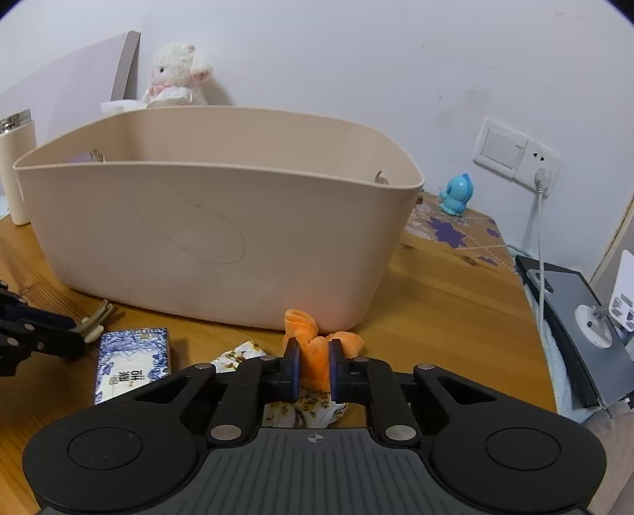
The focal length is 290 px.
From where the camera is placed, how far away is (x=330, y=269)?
0.495 feet

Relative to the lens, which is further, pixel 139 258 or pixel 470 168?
pixel 470 168

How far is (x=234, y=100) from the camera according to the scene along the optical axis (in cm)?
48.6

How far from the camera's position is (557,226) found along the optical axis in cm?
43.3

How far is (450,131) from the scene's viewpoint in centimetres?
41.7

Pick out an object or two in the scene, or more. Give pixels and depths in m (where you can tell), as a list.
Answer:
- orange cloth (312,349): 0.127 m
- wall socket (515,150): 0.390 m
- blue figurine (455,194): 0.406 m
- cream bottle (16,146)

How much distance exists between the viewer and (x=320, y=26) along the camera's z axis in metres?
0.366

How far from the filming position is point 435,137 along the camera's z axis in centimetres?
43.2

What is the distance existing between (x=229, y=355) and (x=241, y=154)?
0.219 meters

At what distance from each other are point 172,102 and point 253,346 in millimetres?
457

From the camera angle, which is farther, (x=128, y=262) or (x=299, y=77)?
(x=299, y=77)

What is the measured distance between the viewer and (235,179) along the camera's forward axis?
0.115 meters

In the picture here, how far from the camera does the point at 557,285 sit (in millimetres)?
388

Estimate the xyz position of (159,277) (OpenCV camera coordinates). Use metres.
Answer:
(-0.093, 0.000, 0.156)

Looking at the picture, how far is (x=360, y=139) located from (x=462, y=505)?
0.953 ft

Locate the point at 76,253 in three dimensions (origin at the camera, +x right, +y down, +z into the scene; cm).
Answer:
(-16.1, -1.6, 14.7)

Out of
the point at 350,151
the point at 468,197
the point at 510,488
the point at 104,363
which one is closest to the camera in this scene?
the point at 510,488

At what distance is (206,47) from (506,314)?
668mm
